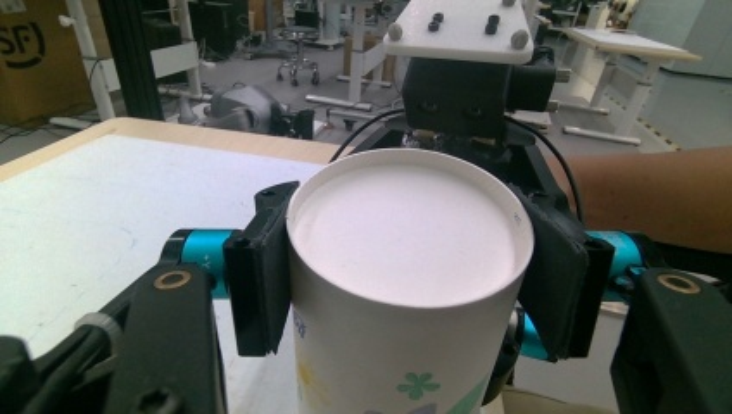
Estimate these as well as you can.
Checking: how far is the cup @ x=406, y=250 from point x=218, y=68?
Answer: 379.0 centimeters
How far into the scene is point x=6, y=181, counting from the camera?
Answer: 40.5 centimeters
how far away is point x=415, y=268 from the camera in this shot
Answer: 7.8 centimeters
How much distance lies between point x=415, y=268 and point x=271, y=87, point to point?
Answer: 316.8 centimeters
The cup @ x=406, y=250 — depth?
Answer: 8.1 centimeters
Which one is farther, camera-wise: point x=149, y=81 or point x=318, y=354?
Answer: point x=149, y=81
